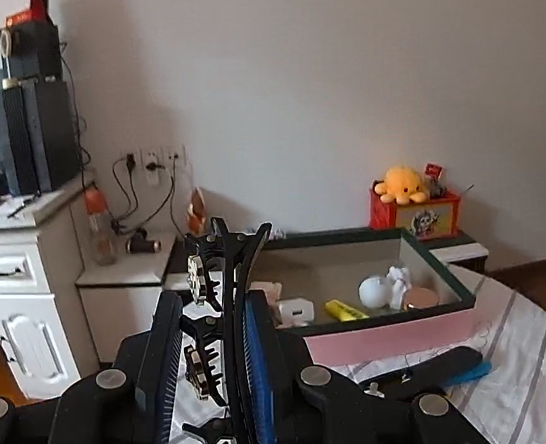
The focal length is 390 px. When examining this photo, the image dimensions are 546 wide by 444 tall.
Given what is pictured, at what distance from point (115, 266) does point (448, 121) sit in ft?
4.714

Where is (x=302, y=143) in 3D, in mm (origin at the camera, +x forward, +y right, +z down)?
(1469, 115, -295)

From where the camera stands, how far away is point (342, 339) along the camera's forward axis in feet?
1.301

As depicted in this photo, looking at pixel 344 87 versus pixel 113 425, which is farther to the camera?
pixel 344 87

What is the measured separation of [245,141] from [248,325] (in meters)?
1.382

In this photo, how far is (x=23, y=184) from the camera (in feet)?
3.483

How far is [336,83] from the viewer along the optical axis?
55.60 inches

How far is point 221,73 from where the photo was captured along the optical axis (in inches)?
53.27

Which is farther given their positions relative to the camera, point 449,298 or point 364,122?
point 364,122

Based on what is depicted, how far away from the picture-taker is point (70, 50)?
4.084ft

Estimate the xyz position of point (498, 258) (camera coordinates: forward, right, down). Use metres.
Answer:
(1.765, 1.167, 0.196)

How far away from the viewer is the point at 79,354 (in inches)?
44.21

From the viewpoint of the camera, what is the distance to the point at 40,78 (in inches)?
40.36

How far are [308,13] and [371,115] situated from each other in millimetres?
462

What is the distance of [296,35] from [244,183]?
60.2cm

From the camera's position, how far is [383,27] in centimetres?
136.3

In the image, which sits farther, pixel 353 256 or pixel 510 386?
pixel 353 256

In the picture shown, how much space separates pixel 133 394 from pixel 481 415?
368mm

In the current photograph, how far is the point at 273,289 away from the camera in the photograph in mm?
515

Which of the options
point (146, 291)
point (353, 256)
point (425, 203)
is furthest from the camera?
point (425, 203)

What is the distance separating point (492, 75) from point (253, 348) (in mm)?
1831

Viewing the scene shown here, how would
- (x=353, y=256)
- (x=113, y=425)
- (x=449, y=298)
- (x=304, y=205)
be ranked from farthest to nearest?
(x=304, y=205)
(x=353, y=256)
(x=449, y=298)
(x=113, y=425)

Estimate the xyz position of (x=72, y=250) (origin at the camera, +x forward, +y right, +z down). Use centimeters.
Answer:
(115.5, -64.9, 9.9)
